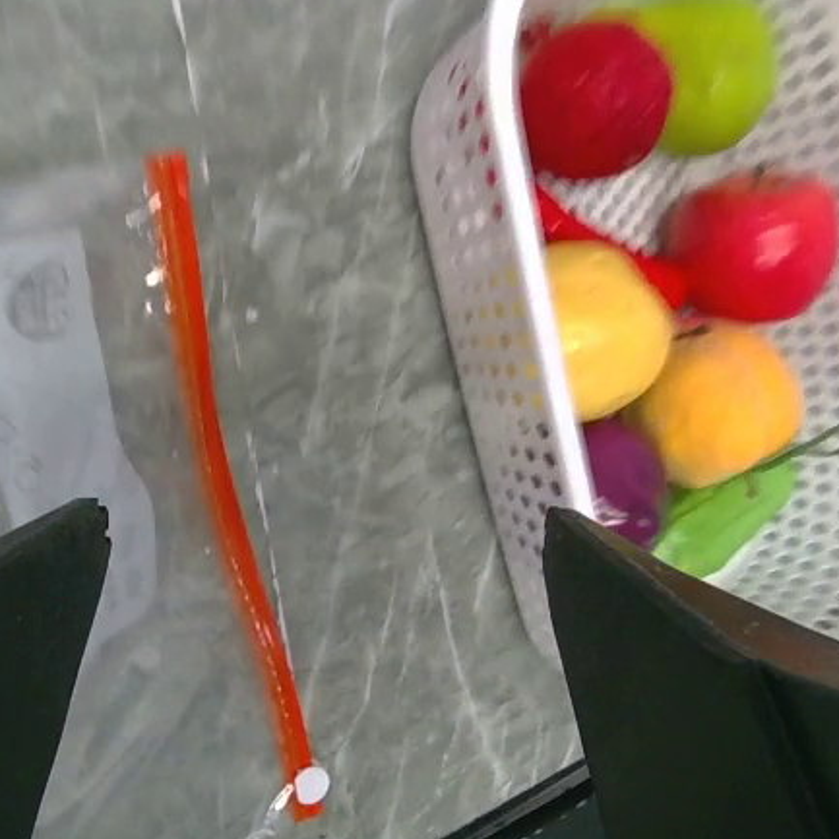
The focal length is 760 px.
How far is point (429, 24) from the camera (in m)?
0.325
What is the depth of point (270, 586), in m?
0.304
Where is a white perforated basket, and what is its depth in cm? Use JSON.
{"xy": [836, 560], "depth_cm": 41.2}
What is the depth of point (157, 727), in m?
0.285
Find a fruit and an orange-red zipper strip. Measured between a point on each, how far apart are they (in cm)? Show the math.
Fruit: pixel (595, 82), depth ≈ 29.1 cm
Orange-red zipper strip: pixel (165, 169), depth ≈ 26.3 cm
Difference across the image ≈ 16.5 cm
Depth difference = 29.1 − 26.3 = 2.8 cm
Distance = √(difference across the image² + depth difference²) = √(16.5² + 2.8²) = 16.7 cm
